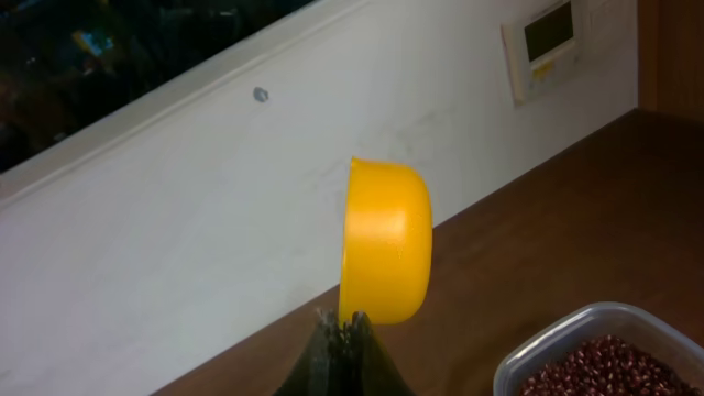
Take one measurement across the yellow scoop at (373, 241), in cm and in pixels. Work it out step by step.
True size ≈ 2.8 cm
Endpoints: (343, 239), (430, 246)
Size in the image = √((430 − 343)² + (246 − 239)²) = 87 px
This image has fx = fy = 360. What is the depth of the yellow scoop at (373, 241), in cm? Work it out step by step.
Depth = focal length × true size / size in the image = 360 × 2.8 / 87 = 11.6 cm
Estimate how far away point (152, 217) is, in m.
0.476
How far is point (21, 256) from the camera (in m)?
0.449
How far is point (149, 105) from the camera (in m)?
0.439
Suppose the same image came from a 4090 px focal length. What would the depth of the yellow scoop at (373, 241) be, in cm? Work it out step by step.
Depth = focal length × true size / size in the image = 4090 × 2.8 / 87 = 131.6 cm
